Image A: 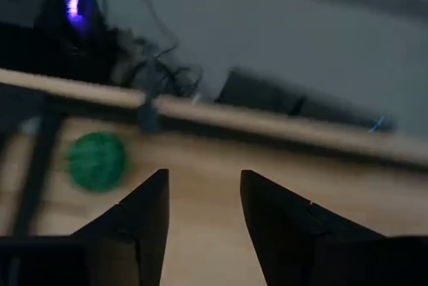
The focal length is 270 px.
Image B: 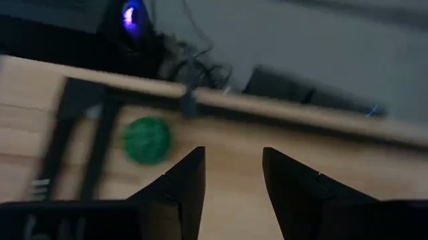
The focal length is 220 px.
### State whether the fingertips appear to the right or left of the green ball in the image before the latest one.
Right

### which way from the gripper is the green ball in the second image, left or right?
Left

